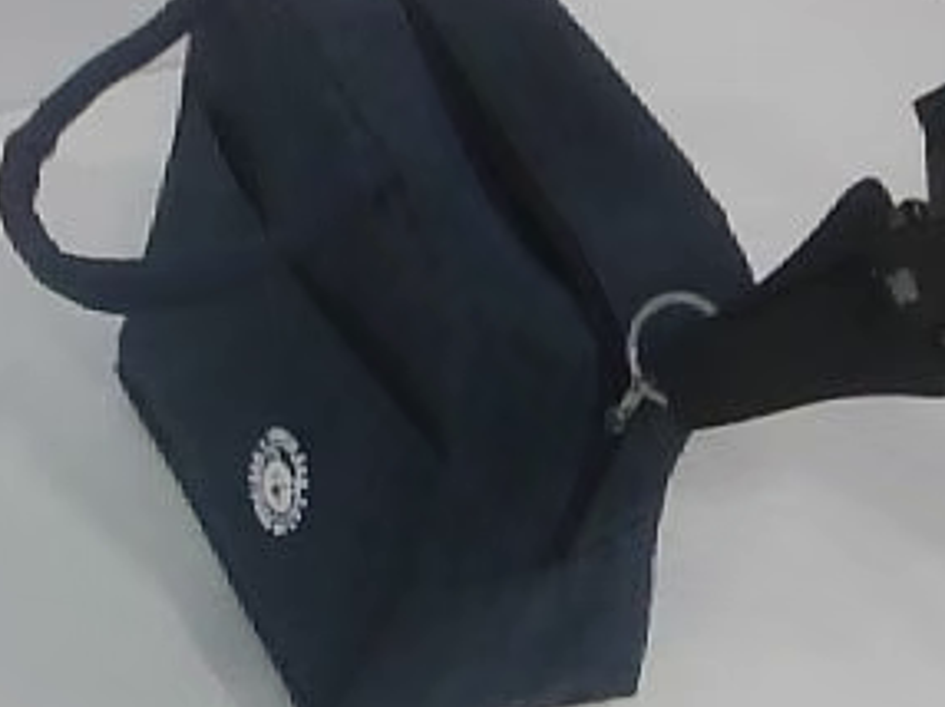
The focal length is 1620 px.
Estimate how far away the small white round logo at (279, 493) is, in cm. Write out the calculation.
Physical size ≈ 3.4 cm
Edge pixels: (279, 427), (279, 533)
Size in pixels = 533 − 427 = 106 px
Distance = focal length × physical size / size in pixels = 1620 × 3.4 / 106 = 52.0 cm
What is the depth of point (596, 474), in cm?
47.7
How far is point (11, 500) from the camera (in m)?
0.580
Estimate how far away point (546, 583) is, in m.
0.500
